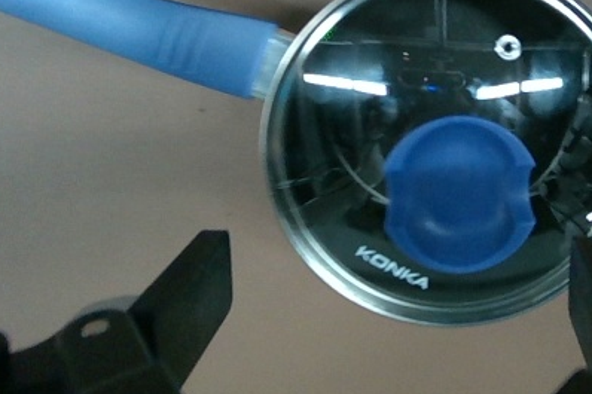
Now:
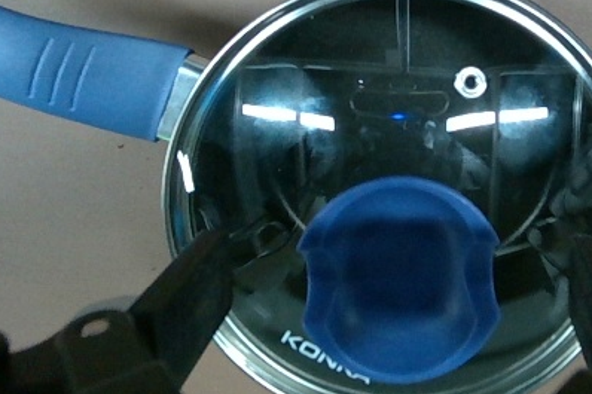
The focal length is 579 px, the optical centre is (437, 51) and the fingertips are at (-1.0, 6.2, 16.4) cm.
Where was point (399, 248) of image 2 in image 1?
[458, 172]
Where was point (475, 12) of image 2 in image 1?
out of view
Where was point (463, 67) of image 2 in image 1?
[499, 36]
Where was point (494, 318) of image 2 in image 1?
[530, 223]
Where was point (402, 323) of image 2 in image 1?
[459, 228]
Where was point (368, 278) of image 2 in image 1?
[435, 195]
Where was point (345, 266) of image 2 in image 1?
[418, 186]
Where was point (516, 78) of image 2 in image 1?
[536, 51]
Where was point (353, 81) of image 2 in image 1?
[400, 53]
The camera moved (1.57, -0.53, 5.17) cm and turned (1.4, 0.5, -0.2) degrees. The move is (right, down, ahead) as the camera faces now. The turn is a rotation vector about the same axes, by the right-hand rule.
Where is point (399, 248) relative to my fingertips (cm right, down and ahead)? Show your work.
In image 1: (458, 172)
Lens distortion: small
With the camera's turn undone = (458, 172) rotated by (-1.4, -0.5, 0.2) degrees = (453, 187)
Parallax in y = 187 − 248 = -61 px
Pixels from centre = 187 − 51 = 136 px
Depth = (focal length × move down − pixels from centre × move ahead) ÷ parallax = (579 × (-0.53) − 136 × 5.17) ÷ (-61) = (-306.87 − 703.12) ÷ (-61) = -1009.99 ÷ (-61) = 16.6 cm
Right of the camera = (x − centre x) × depth ÷ focal length = (399 − 437) × 16.6 ÷ 579 = -1.1 cm
Down from the camera = (y − centre y) × depth ÷ focal length = (248 − 51) × 16.6 ÷ 579 = 5.6 cm
From the fingertips = (right, down, depth) − fingertips = (-1.1, 5.6, 16.6) − (-1.0, 6.2, 16.4) = (-0.1, -0.6, 0.2) cm
Would closing now pinch that exact spot? yes
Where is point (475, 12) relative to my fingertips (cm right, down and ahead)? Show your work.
In image 1: out of view, so can't triangulate
Depth by eye ≈ 20.5 cm
Right of the camera = (x − centre x) × depth ÷ focal length = (475 − 437) × 20.5 ÷ 579 = 1.3 cm
Down from the camera = (y − centre y) × depth ÷ focal length = (12 − 51) × 20.5 ÷ 579 = -1.4 cm
From the fingertips = (right, down, depth) − fingertips = (1.3, -1.4, 20.5) − (-1.0, 6.2, 16.4) = (2.3, -7.6, 4.1) cm
Would closing now pinch that exact spot? no
